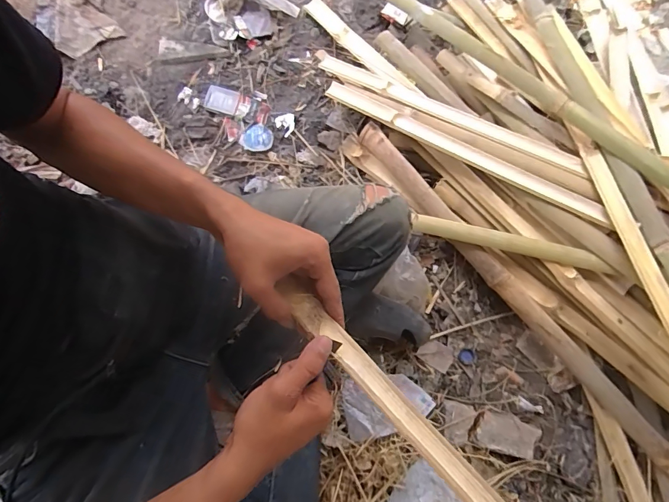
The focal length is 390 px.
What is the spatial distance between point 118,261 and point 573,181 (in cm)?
76.6

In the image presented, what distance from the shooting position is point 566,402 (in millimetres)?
757

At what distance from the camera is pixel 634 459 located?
710 millimetres

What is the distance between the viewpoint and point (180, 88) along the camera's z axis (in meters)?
0.87

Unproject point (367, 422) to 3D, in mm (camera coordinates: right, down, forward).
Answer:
(57, 300, 688)

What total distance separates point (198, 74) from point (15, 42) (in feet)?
1.94

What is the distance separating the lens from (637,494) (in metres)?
0.69

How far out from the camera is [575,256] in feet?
2.32

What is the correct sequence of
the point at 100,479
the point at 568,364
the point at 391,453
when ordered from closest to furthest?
the point at 100,479 → the point at 391,453 → the point at 568,364

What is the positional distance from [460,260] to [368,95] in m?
0.39

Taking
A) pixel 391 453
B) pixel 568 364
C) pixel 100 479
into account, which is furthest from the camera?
pixel 568 364

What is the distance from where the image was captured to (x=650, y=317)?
676 mm

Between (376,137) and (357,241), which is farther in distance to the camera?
(376,137)

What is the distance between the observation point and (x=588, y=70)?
0.82 metres

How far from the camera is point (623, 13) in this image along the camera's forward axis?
3.452 ft

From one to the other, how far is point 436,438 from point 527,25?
0.91 metres

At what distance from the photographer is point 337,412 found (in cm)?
70.2

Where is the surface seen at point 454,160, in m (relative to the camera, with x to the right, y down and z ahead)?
(0.239, -0.180, 0.782)

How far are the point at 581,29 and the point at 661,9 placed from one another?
26.9 cm

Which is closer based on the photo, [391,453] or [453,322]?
[391,453]

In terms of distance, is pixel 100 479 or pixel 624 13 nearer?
pixel 100 479

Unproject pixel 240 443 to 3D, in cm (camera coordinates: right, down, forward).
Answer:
(-8.0, 16.3, 33.4)

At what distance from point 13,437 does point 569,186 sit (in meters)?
0.90
